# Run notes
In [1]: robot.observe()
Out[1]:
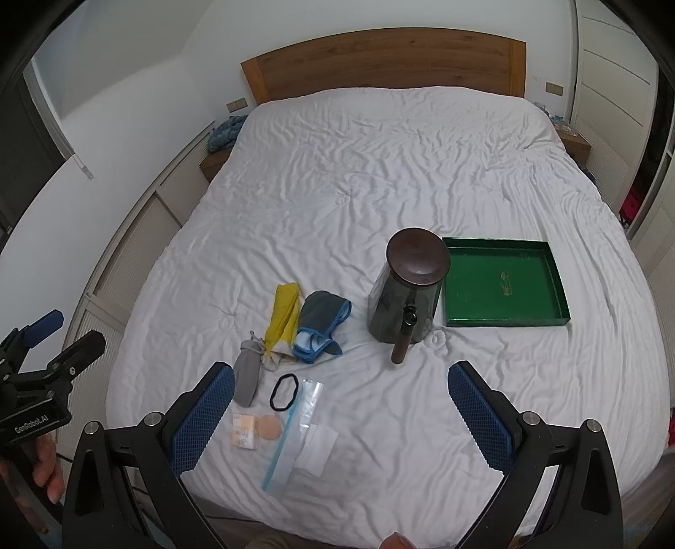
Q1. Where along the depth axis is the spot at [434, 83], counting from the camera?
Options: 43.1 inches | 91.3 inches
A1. 43.1 inches

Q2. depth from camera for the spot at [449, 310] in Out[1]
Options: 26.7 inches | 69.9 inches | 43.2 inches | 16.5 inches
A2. 16.5 inches

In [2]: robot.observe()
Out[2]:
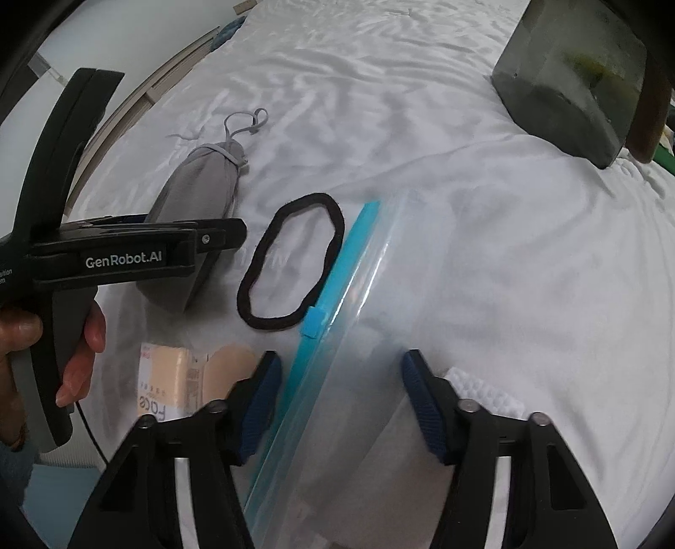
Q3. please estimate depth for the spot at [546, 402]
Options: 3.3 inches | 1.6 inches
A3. 3.3 inches

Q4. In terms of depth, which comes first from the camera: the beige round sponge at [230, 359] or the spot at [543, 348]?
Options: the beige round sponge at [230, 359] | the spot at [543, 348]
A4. the spot at [543, 348]

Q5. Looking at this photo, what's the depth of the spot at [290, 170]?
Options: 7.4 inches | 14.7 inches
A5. 7.4 inches

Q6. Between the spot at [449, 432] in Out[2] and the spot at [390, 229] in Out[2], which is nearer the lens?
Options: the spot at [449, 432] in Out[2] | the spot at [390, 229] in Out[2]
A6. the spot at [449, 432] in Out[2]

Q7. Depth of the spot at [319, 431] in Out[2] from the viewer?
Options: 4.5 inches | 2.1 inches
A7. 4.5 inches

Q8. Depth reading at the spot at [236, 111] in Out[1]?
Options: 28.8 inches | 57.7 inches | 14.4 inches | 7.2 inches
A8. 57.7 inches

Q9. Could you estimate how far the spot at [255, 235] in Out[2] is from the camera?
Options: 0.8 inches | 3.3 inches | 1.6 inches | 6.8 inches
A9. 6.8 inches

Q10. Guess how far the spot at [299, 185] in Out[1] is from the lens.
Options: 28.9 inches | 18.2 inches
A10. 28.9 inches

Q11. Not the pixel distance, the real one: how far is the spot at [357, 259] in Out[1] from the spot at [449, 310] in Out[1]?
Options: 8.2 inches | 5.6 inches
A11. 8.2 inches

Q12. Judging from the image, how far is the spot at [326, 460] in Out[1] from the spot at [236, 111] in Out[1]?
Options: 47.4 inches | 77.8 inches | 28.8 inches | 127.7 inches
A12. 77.8 inches

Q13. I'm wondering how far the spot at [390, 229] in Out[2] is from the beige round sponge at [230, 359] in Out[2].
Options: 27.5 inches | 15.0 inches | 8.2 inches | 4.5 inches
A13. 4.5 inches

